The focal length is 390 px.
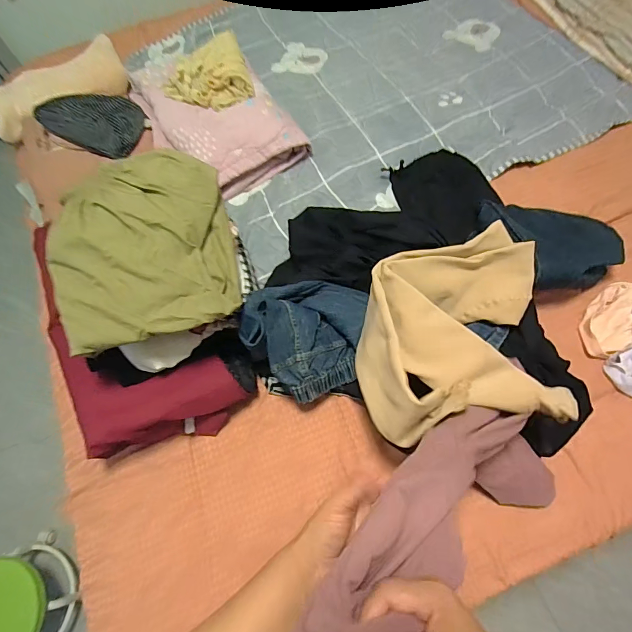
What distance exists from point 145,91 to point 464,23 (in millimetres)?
1026

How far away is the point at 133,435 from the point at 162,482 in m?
0.12

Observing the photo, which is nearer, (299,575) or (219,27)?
(299,575)

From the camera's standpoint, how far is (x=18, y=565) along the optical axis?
0.99 meters

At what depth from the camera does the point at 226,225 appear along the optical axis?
0.67 m

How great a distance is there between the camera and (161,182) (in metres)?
0.62

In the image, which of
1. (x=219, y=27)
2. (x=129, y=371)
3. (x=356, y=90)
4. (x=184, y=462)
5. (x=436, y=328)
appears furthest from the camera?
(x=219, y=27)

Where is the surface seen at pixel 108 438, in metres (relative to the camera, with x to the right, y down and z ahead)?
(-0.370, 0.218, 0.687)

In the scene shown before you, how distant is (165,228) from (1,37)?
1700mm

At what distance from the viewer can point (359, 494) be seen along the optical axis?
14.82 inches

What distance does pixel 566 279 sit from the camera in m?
0.72

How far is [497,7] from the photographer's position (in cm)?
127.3

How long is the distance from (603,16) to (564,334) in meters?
1.06

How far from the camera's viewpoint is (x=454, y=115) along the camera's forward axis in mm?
1081

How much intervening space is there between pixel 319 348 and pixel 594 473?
1.781 ft

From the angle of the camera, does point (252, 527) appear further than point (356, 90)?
No

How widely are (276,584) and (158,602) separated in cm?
47.7

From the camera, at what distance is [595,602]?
102.0cm

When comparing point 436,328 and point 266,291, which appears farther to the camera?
point 266,291

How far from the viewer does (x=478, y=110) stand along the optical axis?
108.5 centimetres

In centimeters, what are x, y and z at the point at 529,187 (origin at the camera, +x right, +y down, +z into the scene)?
(53.2, -32.0, 96.2)

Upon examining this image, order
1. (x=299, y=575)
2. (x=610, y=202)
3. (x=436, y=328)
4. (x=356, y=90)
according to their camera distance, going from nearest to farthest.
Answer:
(x=299, y=575), (x=436, y=328), (x=610, y=202), (x=356, y=90)

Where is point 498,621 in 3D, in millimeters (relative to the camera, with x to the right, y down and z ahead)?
(490, 819, 1036)
